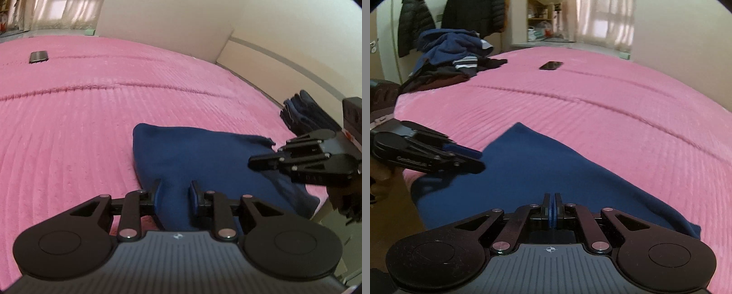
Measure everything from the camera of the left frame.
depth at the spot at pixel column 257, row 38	124.8 cm
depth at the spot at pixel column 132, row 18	103.9 cm
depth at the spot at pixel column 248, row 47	134.3 cm
